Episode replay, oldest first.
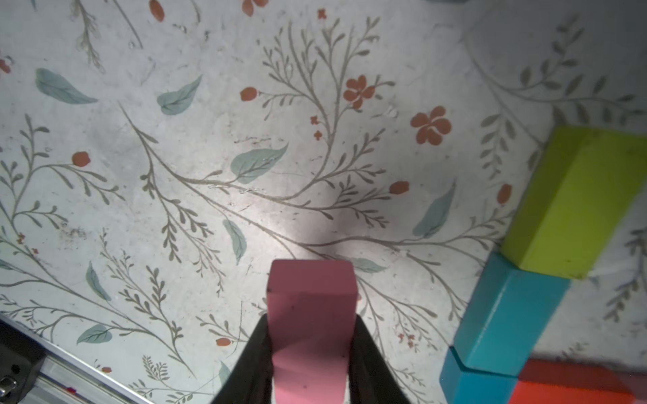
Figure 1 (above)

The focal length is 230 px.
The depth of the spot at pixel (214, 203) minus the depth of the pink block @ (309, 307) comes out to 5 centimeters.
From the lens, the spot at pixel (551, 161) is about 10 centimeters away.
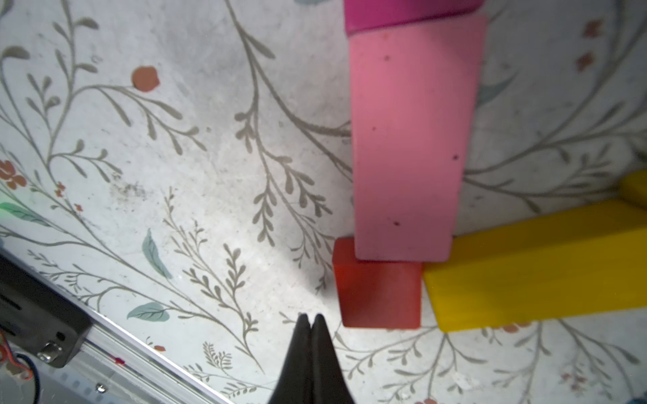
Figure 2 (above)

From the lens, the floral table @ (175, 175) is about 9 centimeters away.
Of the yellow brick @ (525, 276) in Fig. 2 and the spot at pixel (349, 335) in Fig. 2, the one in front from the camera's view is the yellow brick @ (525, 276) in Fig. 2.
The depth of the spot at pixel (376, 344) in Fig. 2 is 11 centimeters.
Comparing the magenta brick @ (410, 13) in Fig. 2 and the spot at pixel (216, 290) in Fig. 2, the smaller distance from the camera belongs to the magenta brick @ (410, 13) in Fig. 2.
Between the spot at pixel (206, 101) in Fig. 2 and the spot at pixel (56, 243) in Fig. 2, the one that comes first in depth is the spot at pixel (206, 101) in Fig. 2.
